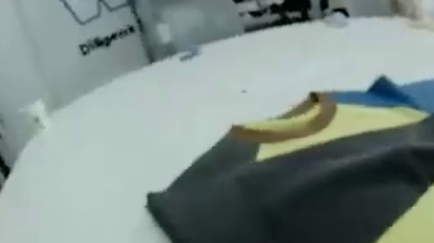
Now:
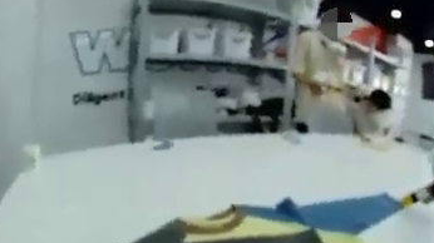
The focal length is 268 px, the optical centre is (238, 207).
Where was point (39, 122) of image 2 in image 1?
[51, 85]
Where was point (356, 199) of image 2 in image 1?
out of view
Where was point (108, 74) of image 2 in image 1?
[109, 14]
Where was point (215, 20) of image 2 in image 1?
out of view
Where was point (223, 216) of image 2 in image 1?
[304, 110]
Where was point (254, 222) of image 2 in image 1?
[351, 112]
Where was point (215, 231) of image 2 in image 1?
[298, 135]
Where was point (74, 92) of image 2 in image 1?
[79, 43]
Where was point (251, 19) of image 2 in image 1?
out of view
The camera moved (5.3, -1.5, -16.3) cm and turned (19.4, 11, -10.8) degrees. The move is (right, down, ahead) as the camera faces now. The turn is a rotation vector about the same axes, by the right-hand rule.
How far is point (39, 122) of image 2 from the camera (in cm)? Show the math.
Same point in image 1: (51, 85)
Lens distortion: too large to triangulate
Estimated depth ≈ 192.5 cm
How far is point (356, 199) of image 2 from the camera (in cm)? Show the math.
Same point in image 1: out of view, so can't triangulate
Estimated depth ≈ 61.2 cm
